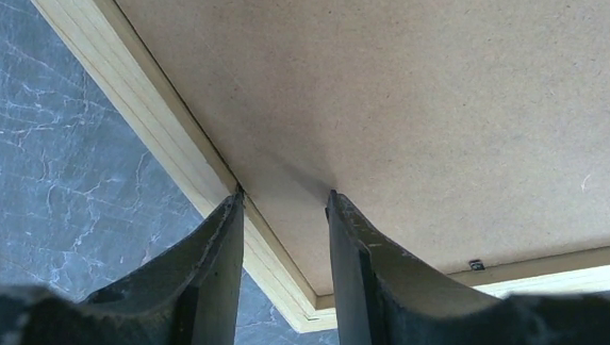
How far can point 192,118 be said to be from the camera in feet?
0.448

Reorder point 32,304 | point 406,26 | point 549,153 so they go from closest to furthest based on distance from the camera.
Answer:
point 32,304 → point 406,26 → point 549,153

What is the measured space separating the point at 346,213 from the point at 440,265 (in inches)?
2.81

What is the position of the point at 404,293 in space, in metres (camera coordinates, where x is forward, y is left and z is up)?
(0.075, -0.016, -0.019)

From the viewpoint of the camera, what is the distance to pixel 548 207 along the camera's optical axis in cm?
15.2

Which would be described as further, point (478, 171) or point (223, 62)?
point (478, 171)

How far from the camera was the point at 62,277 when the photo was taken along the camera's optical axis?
218 mm

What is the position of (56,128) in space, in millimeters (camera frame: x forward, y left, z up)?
(156, 86, 15)

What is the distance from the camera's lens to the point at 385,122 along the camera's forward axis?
0.134m

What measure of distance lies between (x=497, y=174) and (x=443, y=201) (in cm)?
1.9

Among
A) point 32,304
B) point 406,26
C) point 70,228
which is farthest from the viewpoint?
point 70,228

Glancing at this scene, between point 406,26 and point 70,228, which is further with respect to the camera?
point 70,228

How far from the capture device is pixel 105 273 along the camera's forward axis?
0.213m

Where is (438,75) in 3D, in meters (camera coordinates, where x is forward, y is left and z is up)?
(0.123, -0.035, 0.026)

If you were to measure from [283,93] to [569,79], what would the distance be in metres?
0.076

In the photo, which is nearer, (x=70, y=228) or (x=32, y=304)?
(x=32, y=304)

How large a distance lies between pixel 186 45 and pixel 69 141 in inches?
2.67

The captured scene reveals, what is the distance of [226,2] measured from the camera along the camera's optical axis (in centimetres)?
11.3

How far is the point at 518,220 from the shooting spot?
0.157 metres

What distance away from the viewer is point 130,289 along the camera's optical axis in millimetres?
76

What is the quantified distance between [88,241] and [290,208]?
0.097 meters

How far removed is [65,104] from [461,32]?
124 mm

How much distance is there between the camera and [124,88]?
124 millimetres
